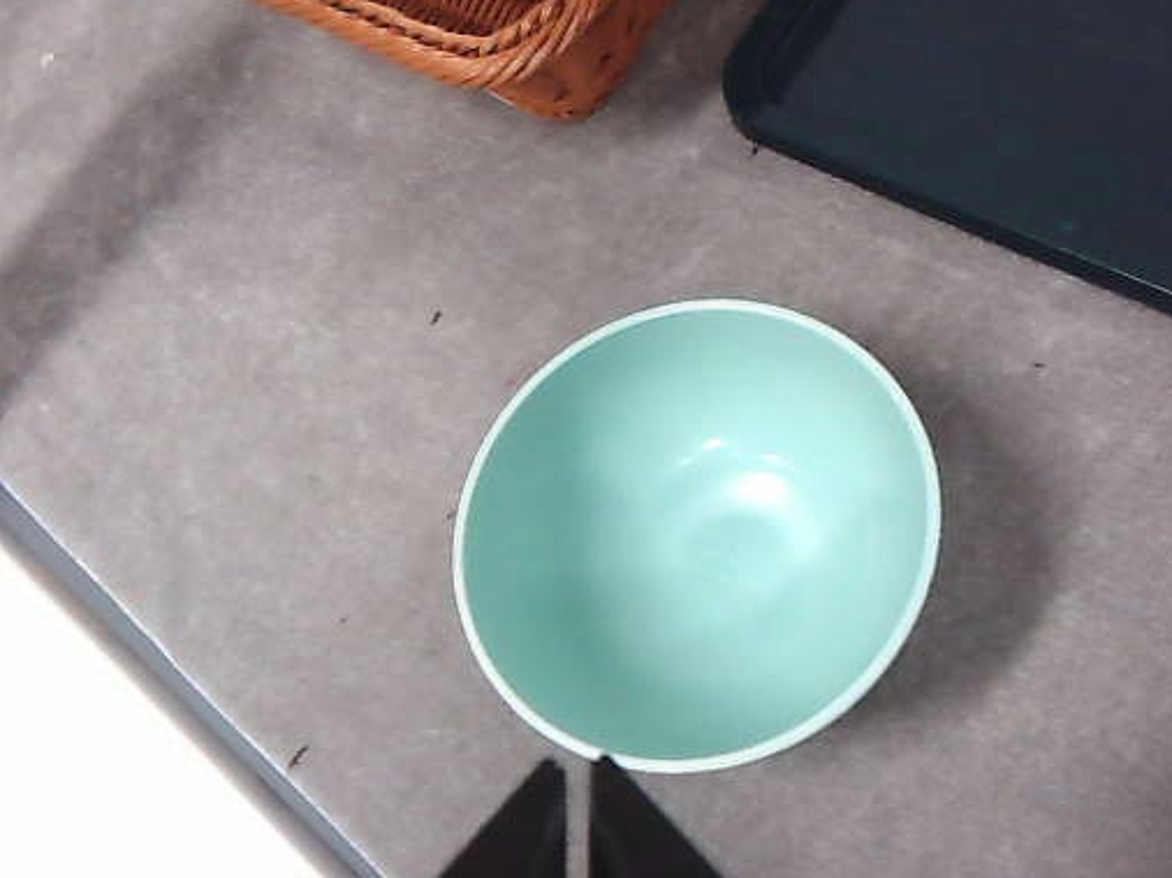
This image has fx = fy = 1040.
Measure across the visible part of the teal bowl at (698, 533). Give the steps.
Real size: about 11.7 cm
Opposite edges: (455, 537), (936, 537)
Size in pixels = 936 - 455 = 481 px
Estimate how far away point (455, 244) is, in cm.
37.9
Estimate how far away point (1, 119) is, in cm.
51.3
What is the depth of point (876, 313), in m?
0.309
